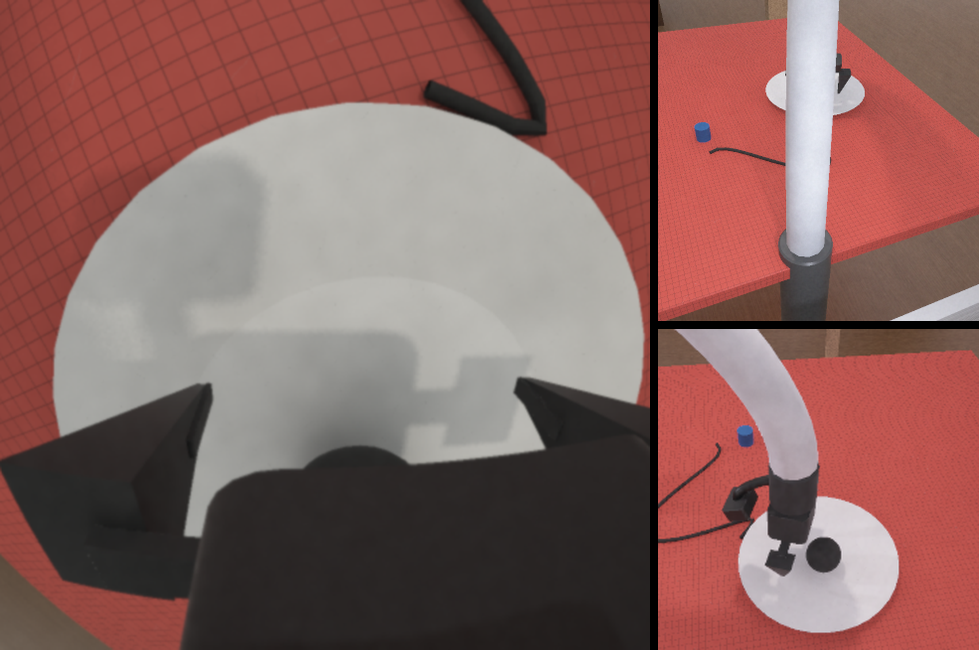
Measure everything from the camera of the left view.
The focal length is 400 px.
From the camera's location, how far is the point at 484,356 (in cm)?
14.7

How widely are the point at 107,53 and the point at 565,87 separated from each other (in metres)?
0.165

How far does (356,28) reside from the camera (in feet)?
0.351

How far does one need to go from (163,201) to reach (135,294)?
33mm

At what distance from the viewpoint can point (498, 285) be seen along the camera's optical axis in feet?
0.439

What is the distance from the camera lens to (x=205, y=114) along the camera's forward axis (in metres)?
0.115

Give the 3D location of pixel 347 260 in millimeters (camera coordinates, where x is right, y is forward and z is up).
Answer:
(7, 129, 21)

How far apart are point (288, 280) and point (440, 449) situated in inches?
3.78

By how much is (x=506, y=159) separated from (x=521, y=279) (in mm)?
43

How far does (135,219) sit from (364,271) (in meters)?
0.076

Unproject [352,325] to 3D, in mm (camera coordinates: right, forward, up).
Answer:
(10, 140, 0)

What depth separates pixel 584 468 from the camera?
4.5 centimetres

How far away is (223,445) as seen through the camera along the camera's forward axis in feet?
0.512

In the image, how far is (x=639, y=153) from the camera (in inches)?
4.86

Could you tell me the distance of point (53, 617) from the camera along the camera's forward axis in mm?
1566

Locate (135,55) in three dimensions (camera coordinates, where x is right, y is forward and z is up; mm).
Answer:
(-62, 104, 92)

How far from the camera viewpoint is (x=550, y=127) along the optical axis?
120 mm
